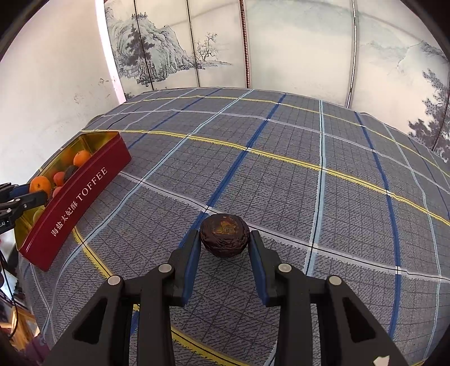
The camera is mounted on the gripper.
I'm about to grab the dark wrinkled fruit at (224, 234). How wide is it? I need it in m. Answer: 0.034 meters
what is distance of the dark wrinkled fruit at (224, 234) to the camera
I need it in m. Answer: 0.111 meters
